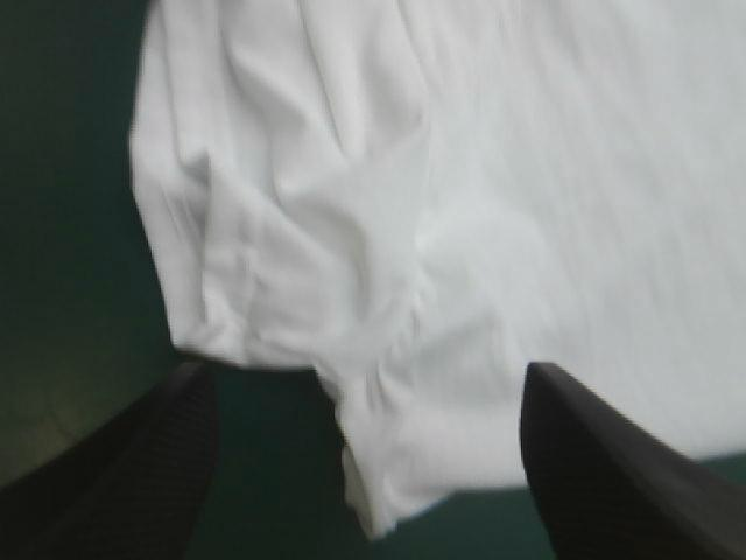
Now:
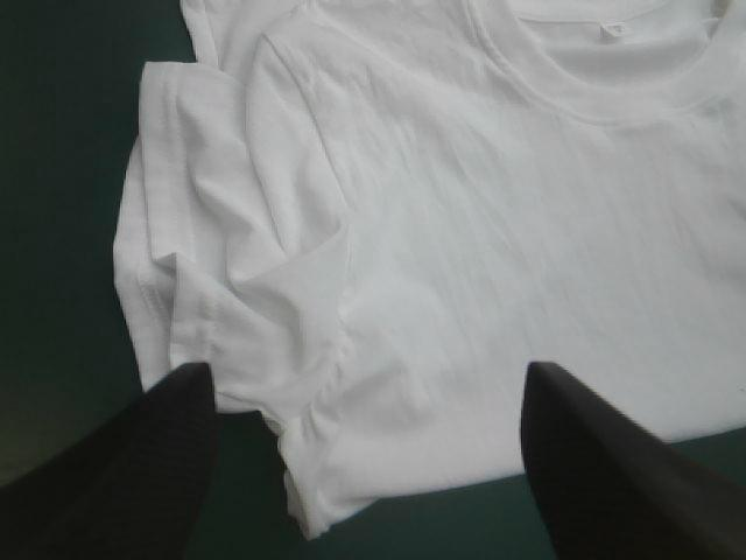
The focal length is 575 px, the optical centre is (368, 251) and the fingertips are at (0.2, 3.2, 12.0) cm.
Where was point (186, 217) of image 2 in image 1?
[222, 106]
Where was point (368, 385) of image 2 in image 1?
[451, 342]
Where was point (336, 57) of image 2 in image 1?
out of view
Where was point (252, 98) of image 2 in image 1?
out of view
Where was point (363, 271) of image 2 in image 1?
[447, 187]
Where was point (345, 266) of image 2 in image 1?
[426, 179]
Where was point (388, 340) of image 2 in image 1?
[477, 283]
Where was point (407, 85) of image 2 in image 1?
out of view
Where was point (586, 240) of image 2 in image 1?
[739, 158]
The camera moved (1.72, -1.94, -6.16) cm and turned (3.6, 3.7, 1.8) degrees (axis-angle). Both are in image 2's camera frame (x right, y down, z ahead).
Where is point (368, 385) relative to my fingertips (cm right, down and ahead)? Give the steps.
Match in image 1: (451, 342)
Lens distortion: small
Without the rotation = (451, 342) rotated by (-3.6, -3.7, -1.8) degrees = (418, 377)
Shift in x = 418 - 368 = 50 px
Pixels from centre = 418 - 368 = 50 px
Depth = (focal length * move right - pixels from centre * move ahead) / shift = (575 * 1.72 - 50 * (-6.16)) / 50 = (989 - (-308)) / 50 = 1297 / 50 = 25.9 cm
Right of the camera = (x - centre x) * depth / focal length = (368 - 368) * 25.9 / 575 = 0.0 cm
Down from the camera = (y - centre y) * depth / focal length = (385 - 251) * 25.9 / 575 = 6.0 cm
Offset = (right, down, depth) - fingertips = (0.0, 6.0, 25.9) - (0.2, 3.2, 12.0) = (-0.2, 2.8, 13.9) cm
Between the fingers? no
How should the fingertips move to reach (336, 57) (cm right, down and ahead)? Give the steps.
Match in image 1: out of view, so can't triangulate
Estimated depth ≈ 29.5 cm
Right of the camera = (x - centre x) * depth / focal length = (336 - 368) * 29.5 / 575 = -1.6 cm
Down from the camera = (y - centre y) * depth / focal length = (57 - 251) * 29.5 / 575 = -10.0 cm
Offset = (right, down, depth) - fingertips = (-1.6, -10.0, 29.5) - (0.2, 3.2, 12.0) = (-1.8, -13.2, 17.5) cm
Between the fingers? no
